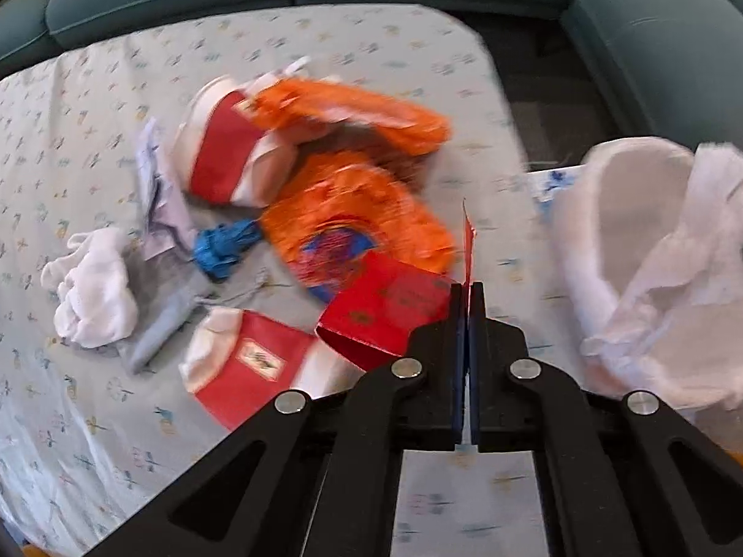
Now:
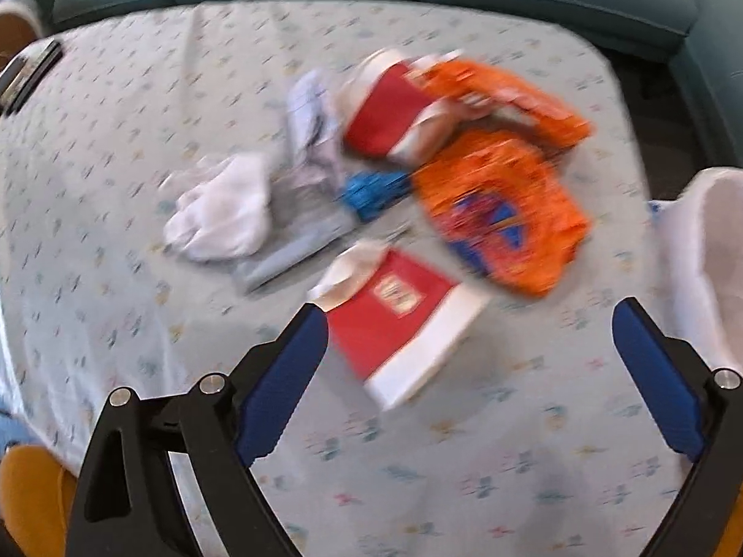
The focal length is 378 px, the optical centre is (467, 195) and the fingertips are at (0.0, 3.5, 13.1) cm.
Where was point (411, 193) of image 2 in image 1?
[264, 239]
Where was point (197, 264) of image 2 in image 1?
[91, 352]
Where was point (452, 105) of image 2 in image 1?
[285, 134]
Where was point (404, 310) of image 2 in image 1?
[272, 372]
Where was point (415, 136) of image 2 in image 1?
[252, 177]
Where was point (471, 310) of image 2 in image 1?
[333, 362]
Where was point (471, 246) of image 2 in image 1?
[331, 290]
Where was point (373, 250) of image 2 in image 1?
[229, 316]
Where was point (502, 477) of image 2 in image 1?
[419, 520]
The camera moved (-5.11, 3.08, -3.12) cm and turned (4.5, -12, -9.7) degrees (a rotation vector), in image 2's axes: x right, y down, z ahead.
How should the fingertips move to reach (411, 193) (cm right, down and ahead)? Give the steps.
Same point in image 1: (264, 239)
Lens distortion: too large to triangulate
Depth by eye ~ 28.7 cm
Right of the camera = (x - centre x) * depth / focal length = (411 - 467) * 28.7 / 378 = -4.3 cm
Down from the camera = (y - centre y) * depth / focal length = (193 - 195) * 28.7 / 378 = -0.2 cm
Offset = (right, down, depth) - fingertips = (-4.3, -0.2, 28.7) - (0.0, 3.5, 13.1) = (-4.3, -3.7, 15.6) cm
Would the fingertips close on that exact spot? no
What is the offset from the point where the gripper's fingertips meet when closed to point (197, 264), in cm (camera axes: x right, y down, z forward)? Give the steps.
Same point in image 1: (91, 352)
Lens distortion: too large to triangulate
Depth by eye ~ 22.7 cm
Right of the camera ~ -20.2 cm
Down from the camera ~ 5.1 cm
Offset = (right, down, depth) - fingertips = (-20.2, 5.1, 22.7) - (0.0, 3.5, 13.1) = (-20.2, 1.6, 9.6) cm
Would the fingertips close on that exact spot? no
